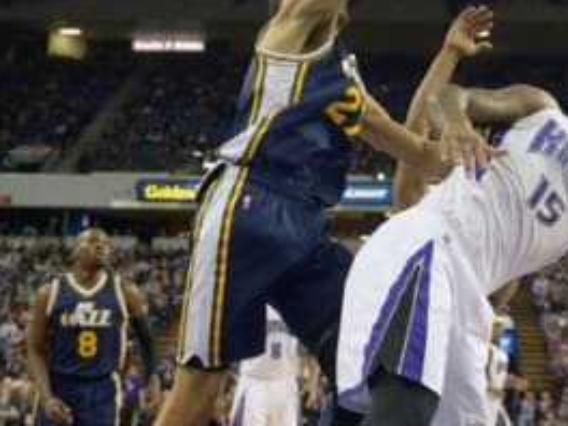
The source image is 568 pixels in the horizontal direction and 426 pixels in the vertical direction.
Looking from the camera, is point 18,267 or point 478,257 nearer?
point 478,257

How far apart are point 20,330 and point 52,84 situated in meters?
12.0

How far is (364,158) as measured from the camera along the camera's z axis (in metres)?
31.3

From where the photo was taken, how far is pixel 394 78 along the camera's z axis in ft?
110

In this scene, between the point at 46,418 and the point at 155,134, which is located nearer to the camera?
the point at 46,418

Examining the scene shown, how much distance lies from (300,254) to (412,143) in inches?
20.5

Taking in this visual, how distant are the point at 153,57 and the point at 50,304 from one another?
29511 mm

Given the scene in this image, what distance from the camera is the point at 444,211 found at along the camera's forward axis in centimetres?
359

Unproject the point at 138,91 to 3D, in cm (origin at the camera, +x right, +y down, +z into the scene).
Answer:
(-421, -355, 3487)

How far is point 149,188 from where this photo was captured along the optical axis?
30.9m

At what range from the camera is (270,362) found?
31.6ft

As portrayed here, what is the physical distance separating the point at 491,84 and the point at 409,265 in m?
31.6

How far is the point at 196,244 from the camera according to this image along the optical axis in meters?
4.00

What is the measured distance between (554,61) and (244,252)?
32.0m

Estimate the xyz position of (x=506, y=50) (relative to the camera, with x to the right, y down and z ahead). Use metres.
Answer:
(6.66, -4.85, 35.13)

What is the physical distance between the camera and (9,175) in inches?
1254

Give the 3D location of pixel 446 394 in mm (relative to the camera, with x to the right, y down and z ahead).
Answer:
(494, 551, 3623)

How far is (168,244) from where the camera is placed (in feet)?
101

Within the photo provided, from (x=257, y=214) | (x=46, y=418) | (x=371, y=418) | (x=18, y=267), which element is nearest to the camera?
(x=371, y=418)

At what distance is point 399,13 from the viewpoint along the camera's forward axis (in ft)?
112

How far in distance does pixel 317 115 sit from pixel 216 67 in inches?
1236

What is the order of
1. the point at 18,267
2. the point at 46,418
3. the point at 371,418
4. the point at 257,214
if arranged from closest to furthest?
the point at 371,418
the point at 257,214
the point at 46,418
the point at 18,267

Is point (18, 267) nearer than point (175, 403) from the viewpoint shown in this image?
No
